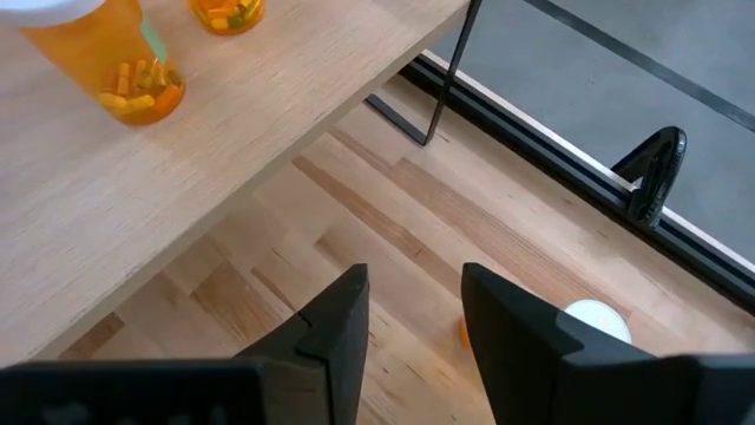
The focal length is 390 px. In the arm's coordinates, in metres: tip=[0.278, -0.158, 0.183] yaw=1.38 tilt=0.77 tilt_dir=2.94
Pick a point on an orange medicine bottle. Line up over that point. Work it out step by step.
Orange medicine bottle: pixel (96, 37)
Spot straight below the gripper: (397, 342)
Error right in the picture ≈ -0.114 m
Error up in the picture ≈ 0.085 m
Picture right, in the arm's axes = (cos(yaw), sin(yaw)) = (cos(1.38), sin(1.38)) = (0.190, 0.982)
Picture up, in the arm's axes = (-sin(yaw), cos(yaw)) = (-0.982, 0.190)
Move = error right · picture right + error up · picture up = -0.114 · (0.190, 0.982) + 0.085 · (-0.982, 0.190) = (-0.105, -0.096) m
Goal = tip + move = (0.278, -0.158) + (-0.105, -0.096) = (0.173, -0.254) m
Length of the move = √((-0.105)² + (-0.096)²) = 0.142 m
Lined up to begin with (within 0.02 m)? 0.142 ≥ 0.02, so no
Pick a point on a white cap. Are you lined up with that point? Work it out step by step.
White cap: pixel (588, 311)
Spot straight below the gripper: (397, 342)
Error right in the picture ≈ 0.118 m
Error up in the picture ≈ 0.014 m
Picture right, in the arm's axes = (cos(yaw), sin(yaw)) = (cos(1.38), sin(1.38)) = (0.190, 0.982)
Picture up, in the arm's axes = (-sin(yaw), cos(yaw)) = (-0.982, 0.190)
Move = error right · picture right + error up · picture up = 0.118 · (0.190, 0.982) + 0.014 · (-0.982, 0.190) = (0.009, 0.119) m
Goal = tip + move = (0.278, -0.158) + (0.009, 0.119) = (0.287, -0.039) m
Length of the move = √(0.009² + 0.119²) = 0.119 m
Lined up (within 0.02 m)? 0.119 ≥ 0.02, so no
